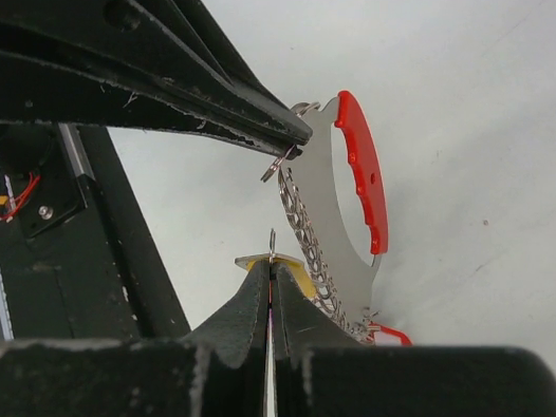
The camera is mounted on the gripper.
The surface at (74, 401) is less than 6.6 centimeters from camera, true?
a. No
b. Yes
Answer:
b
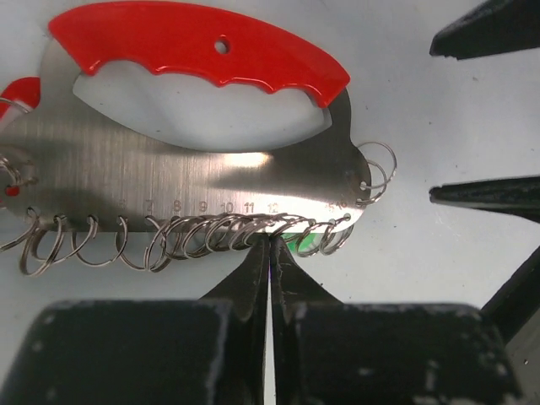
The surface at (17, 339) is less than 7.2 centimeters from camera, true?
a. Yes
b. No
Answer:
b
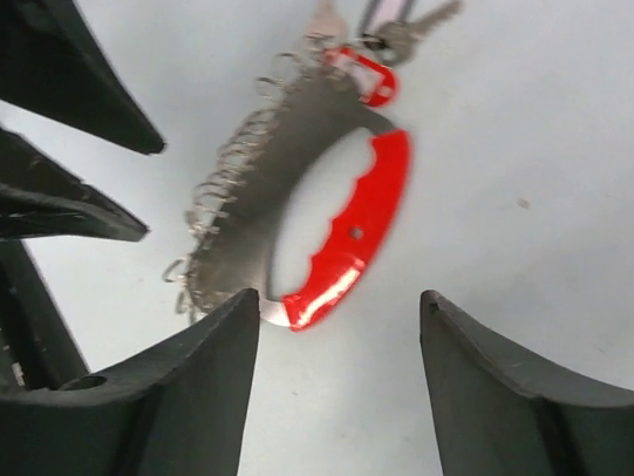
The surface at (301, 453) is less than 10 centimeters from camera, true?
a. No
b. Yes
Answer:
a
